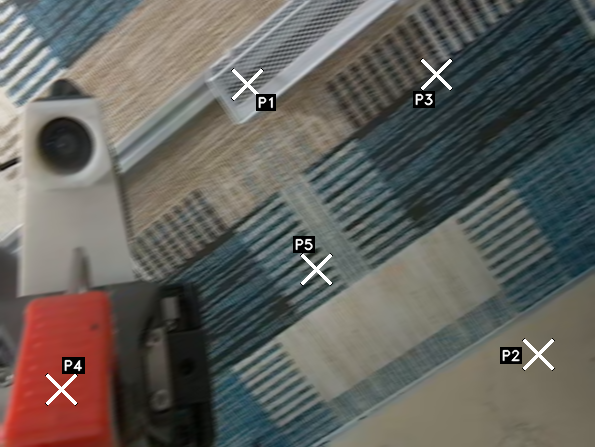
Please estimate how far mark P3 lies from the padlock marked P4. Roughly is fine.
22 inches
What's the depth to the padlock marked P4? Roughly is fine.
4 inches
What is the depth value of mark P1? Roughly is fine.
19 inches
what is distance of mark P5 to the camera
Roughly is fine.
26 inches
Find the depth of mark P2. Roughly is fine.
23 inches
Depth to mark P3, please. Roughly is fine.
24 inches
